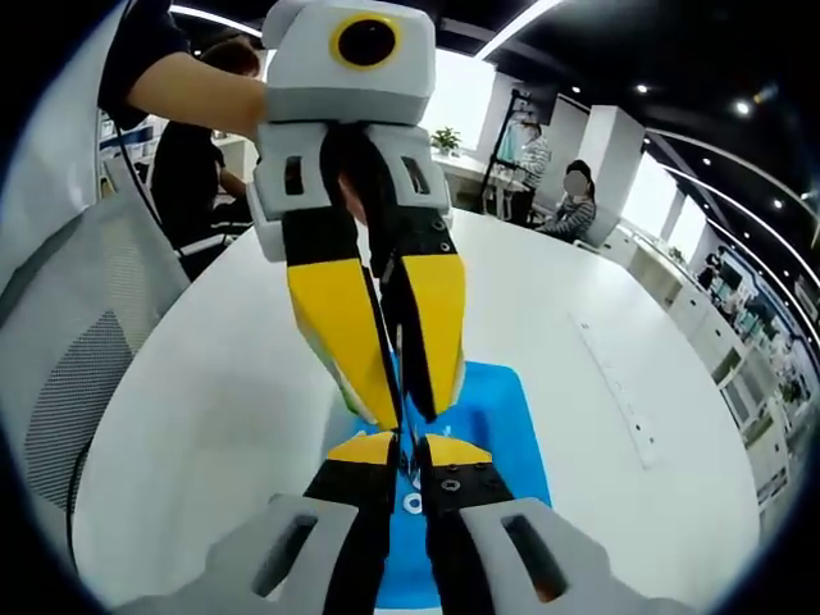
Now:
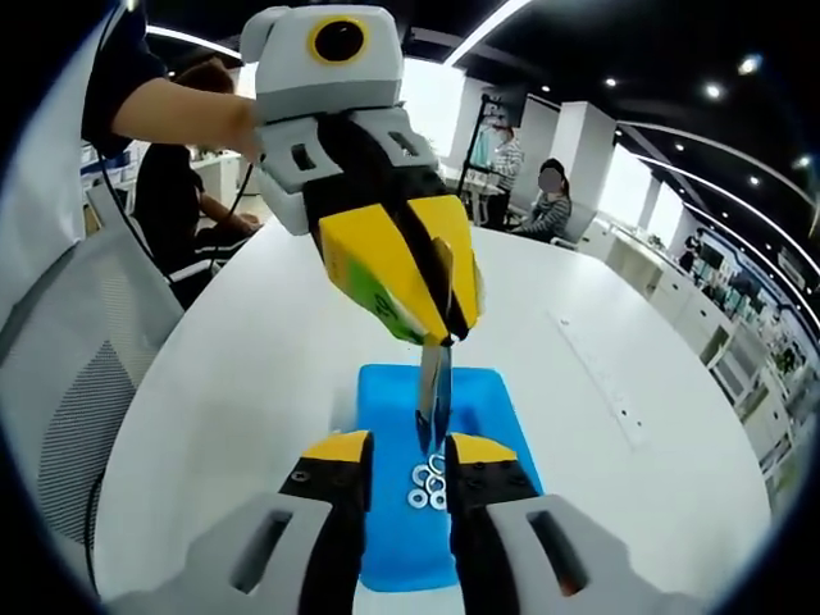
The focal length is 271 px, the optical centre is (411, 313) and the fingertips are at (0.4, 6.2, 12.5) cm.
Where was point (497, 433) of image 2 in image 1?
[508, 436]
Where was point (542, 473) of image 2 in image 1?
[552, 482]
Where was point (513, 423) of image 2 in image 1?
[526, 427]
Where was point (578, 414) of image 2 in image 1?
[593, 423]
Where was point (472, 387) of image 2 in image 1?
[486, 385]
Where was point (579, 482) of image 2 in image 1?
[588, 495]
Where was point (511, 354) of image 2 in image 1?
[531, 353]
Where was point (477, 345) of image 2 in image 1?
[494, 341]
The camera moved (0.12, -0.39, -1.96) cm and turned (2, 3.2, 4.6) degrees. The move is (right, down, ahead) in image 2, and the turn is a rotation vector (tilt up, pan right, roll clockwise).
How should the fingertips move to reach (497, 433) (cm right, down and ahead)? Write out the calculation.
In image 1: (508, 436)
Lens distortion: too large to triangulate
Estimated depth ≈ 20.4 cm
Right of the camera ≈ 7.3 cm
Down from the camera ≈ 10.1 cm
Offset = (right, down, depth) - fingertips = (7.3, 10.1, 20.4) - (0.4, 6.2, 12.5) = (6.9, 3.9, 7.9) cm
Is that point where the fingertips would close? no
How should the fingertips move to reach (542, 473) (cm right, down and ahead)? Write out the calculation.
In image 1: (552, 482)
Lens distortion: too large to triangulate
Estimated depth ≈ 19.9 cm
Right of the camera ≈ 12.3 cm
Down from the camera ≈ 15.0 cm
Offset = (right, down, depth) - fingertips = (12.3, 15.0, 19.9) - (0.4, 6.2, 12.5) = (11.9, 8.8, 7.4) cm
Is that point where the fingertips would close? no
